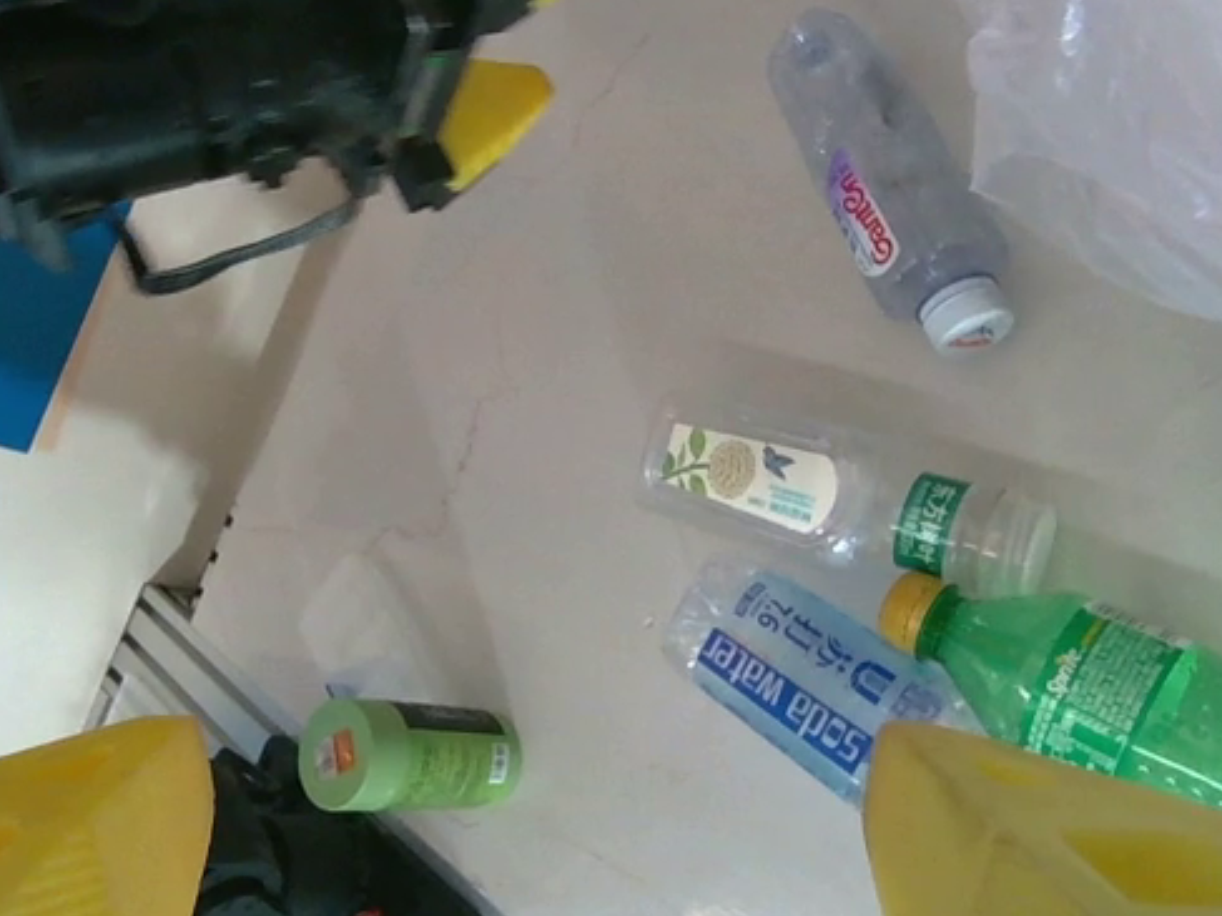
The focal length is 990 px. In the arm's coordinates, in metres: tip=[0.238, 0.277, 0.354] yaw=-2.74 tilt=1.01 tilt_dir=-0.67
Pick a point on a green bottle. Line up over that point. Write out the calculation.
Green bottle: at (1067, 678)
Where the gripper would land: (1124, 793)
Offset right in the image ≈ -0.002 m
Offset up in the image ≈ 0.034 m
Image right, in the arm's axes = (cos(yaw), sin(yaw)) = (cos(-2.74), sin(-2.74)) = (-0.920, -0.391)
Image up, in the arm's axes = (-sin(yaw), cos(yaw)) = (0.391, -0.920)
Move = offset right × image right + offset up × image up = -0.002 × (-0.920, -0.391) + 0.034 × (0.391, -0.920) = (0.015, -0.030) m
Goal = tip + move = (0.238, 0.277) + (0.015, -0.030) = (0.253, 0.247) m
Distance to move = √(0.015² + (-0.030)²) = 0.034 m
Lined up already (within 0.02 m)? 0.034 ≥ 0.02, so no
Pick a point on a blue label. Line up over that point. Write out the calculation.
Blue label: at (726, 658)
Where the gripper would land: (1124, 793)
Offset right in the image ≈ -0.123 m
Offset up in the image ≈ 0.050 m
Image right, in the arm's axes = (cos(yaw), sin(yaw)) = (cos(-2.74), sin(-2.74)) = (-0.920, -0.391)
Image up, in the arm's axes = (-sin(yaw), cos(yaw)) = (0.391, -0.920)
Move = offset right × image right + offset up × image up = -0.123 × (-0.920, -0.391) + 0.050 × (0.391, -0.920) = (0.133, 0.002) m
Goal = tip + move = (0.238, 0.277) + (0.133, 0.002) = (0.371, 0.279) m
Distance to move = √(0.133² + 0.002²) = 0.133 m
Lined up already (within 0.02 m)? 0.133 ≥ 0.02, so no
